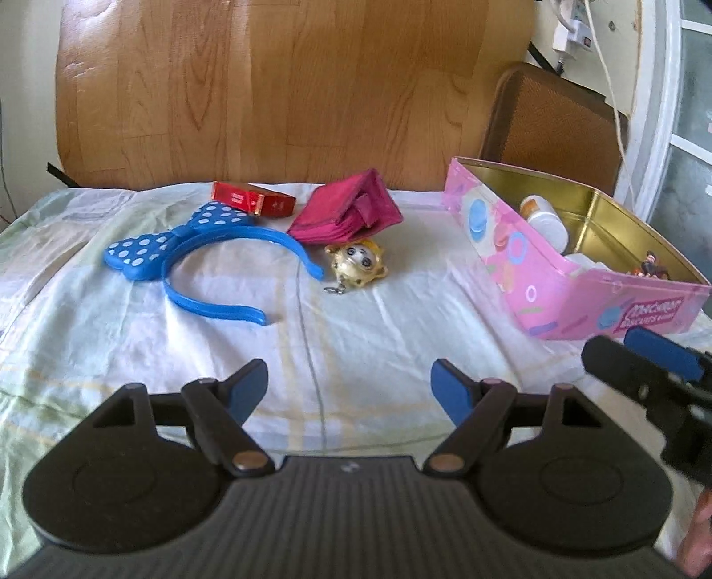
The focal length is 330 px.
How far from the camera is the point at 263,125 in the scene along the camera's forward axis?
0.42 metres

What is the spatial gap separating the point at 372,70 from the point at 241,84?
182 millimetres

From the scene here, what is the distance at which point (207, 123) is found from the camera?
40.3 centimetres

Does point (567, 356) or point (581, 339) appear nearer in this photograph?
point (567, 356)

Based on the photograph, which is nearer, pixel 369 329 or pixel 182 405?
pixel 182 405

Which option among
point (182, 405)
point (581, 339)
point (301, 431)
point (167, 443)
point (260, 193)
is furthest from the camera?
point (260, 193)

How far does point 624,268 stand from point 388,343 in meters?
0.42

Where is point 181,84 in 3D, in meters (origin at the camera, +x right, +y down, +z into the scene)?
(-0.233, -0.285, 0.360)

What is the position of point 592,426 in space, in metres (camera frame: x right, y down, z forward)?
(0.064, 0.036, 0.064)

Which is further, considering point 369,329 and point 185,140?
point 185,140

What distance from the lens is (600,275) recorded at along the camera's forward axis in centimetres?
19.7

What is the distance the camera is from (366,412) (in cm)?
17.4

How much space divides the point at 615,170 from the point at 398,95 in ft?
1.64

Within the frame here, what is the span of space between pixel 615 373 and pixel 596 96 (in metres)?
0.63

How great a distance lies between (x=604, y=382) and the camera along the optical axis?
0.11m

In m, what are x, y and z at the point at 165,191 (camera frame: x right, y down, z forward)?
(-0.263, -0.139, 0.415)

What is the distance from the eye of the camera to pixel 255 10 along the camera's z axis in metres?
0.31

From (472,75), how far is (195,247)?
1.480 feet

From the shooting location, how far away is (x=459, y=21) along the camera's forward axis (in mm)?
344

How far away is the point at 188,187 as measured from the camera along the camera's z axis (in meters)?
0.43

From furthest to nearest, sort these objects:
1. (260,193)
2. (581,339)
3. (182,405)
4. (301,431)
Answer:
(260,193), (581,339), (301,431), (182,405)

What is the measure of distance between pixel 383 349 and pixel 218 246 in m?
0.19

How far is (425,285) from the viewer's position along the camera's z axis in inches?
11.10
